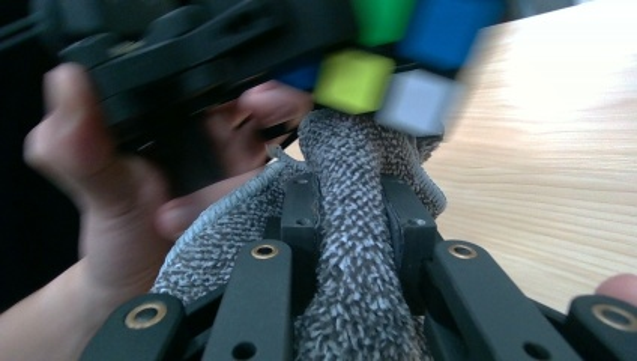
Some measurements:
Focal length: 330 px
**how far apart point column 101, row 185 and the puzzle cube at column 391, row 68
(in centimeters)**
Going straight from point column 101, row 185 to the puzzle cube at column 391, row 68 covers 10.4 cm.

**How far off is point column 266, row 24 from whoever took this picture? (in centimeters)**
The distance between the lens and point column 266, row 24 is 7.7 cm.

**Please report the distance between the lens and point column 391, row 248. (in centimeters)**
The image puts point column 391, row 248 at a depth of 7.9 cm.

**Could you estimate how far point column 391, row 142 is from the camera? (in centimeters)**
Point column 391, row 142 has a depth from the camera of 10.2 cm.

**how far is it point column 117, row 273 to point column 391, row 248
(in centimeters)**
Between point column 117, row 273 and point column 391, row 248, the distance is 13.1 cm.

